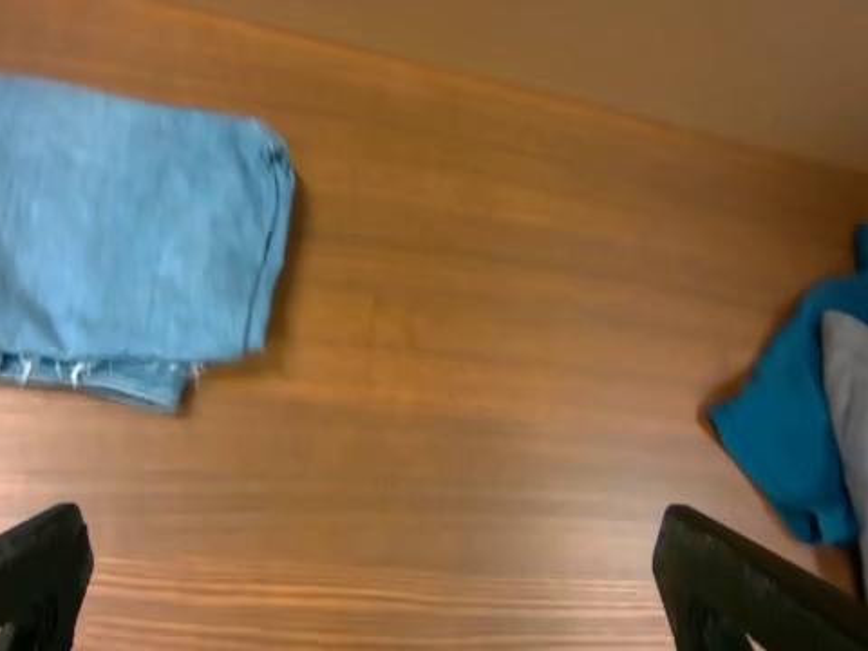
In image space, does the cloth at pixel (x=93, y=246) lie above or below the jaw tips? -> above
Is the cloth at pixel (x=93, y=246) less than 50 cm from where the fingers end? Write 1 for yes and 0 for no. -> 1
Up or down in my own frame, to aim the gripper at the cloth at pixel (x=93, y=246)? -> down
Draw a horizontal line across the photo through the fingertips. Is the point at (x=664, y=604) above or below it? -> below
